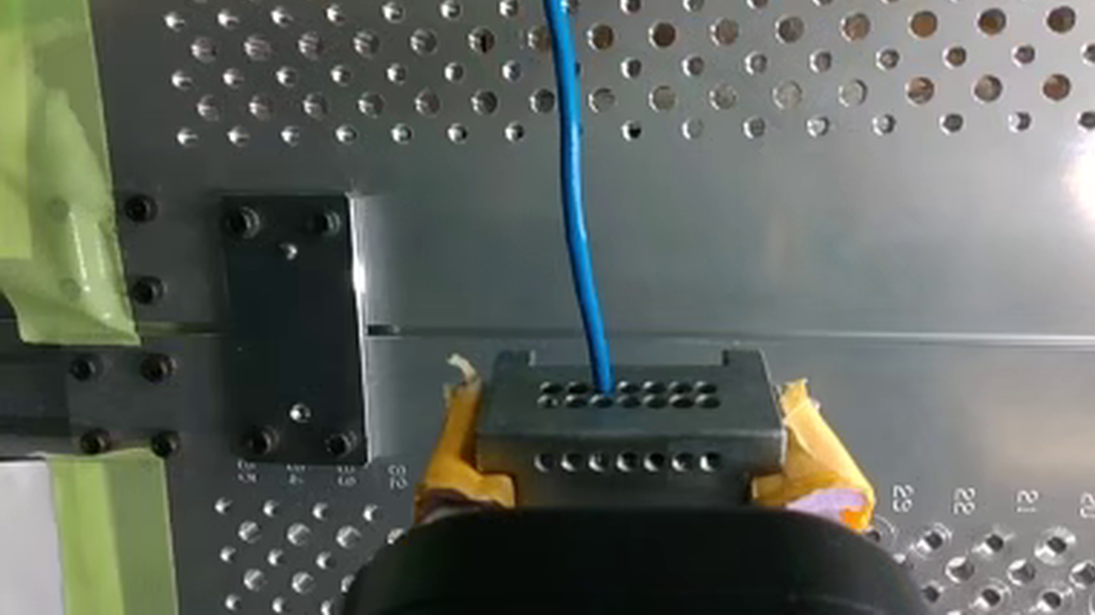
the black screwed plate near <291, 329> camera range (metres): 0.312
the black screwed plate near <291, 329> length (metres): 0.096
